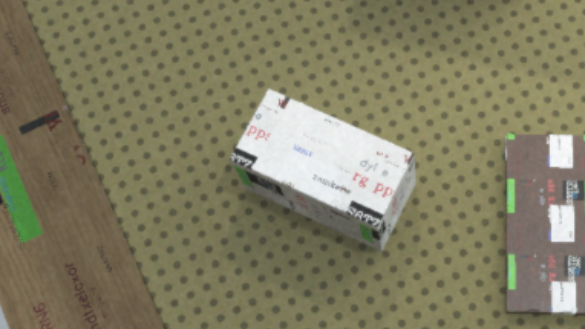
Find the distance between the spot at column 519, row 219 and the spot at column 565, row 190. Use centimetres.

about 4.5 cm

Can you measure the spot at column 539, row 208 to the spot at column 296, row 117 (centimetres)?

about 20.8 cm

Can you tell how far the spot at column 547, row 277 is from the camera (centimetres)?

about 83.4 cm

What is the Euclidean distance between the spot at column 368, row 138 and the spot at column 69, row 173 (centimetres)?

about 92.1 cm

